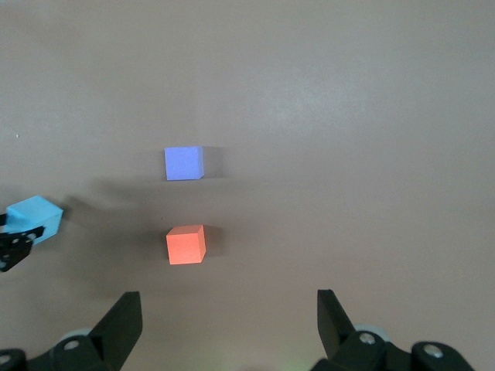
Prompt: If I wanted my jaws lined up with the purple block at (183, 162), how far would I slide sideways? Use inches.
Response: 4.1 left

Prompt: gap between jaw tips and the orange block at (186, 244)? Use inches.
Response: 17.0

Prompt: Find how much the purple block at (183, 162) is above or below the end effector axis, per the wrist camera. Use inches.
Response: 2.3 up

Prompt: How far is the purple block at (183, 162) from where the picture was taken? Use inches.
Response: 21.5

